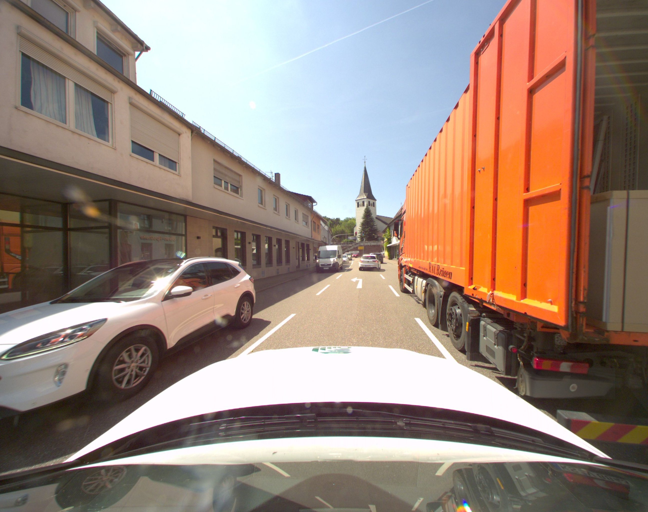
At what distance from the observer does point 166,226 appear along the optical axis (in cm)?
1009

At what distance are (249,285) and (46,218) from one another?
11017 millimetres

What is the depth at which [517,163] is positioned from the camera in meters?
2.02

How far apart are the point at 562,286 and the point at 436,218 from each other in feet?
10.8

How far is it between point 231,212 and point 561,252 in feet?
43.6

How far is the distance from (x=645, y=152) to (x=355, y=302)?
20.3 ft

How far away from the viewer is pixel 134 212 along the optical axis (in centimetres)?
938

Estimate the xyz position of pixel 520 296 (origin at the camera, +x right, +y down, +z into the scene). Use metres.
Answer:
(1.60, 0.35, 2.02)

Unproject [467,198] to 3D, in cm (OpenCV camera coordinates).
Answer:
(161, -64, 281)

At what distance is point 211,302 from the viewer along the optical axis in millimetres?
4300

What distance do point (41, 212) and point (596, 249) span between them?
14537 mm

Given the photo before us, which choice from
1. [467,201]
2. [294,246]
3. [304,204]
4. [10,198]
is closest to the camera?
[467,201]

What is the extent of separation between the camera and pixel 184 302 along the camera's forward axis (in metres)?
3.69

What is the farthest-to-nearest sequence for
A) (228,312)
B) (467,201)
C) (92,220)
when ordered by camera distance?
(92,220)
(228,312)
(467,201)

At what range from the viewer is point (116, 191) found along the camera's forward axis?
6.34 metres

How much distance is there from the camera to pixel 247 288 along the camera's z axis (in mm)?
5619

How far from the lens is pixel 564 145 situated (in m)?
1.67

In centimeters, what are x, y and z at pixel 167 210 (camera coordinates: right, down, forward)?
(-589, -157, 885)

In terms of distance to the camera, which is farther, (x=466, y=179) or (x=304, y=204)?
(x=304, y=204)

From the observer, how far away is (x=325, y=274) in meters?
19.7

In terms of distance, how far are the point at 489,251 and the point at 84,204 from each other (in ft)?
35.4

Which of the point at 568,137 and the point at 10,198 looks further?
the point at 10,198

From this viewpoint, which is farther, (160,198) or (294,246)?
(294,246)
